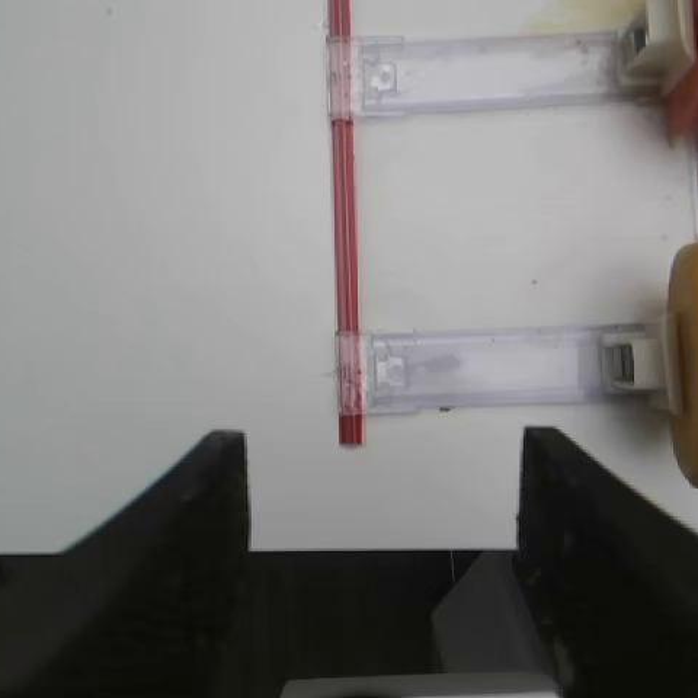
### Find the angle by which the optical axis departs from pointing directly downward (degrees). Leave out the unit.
6

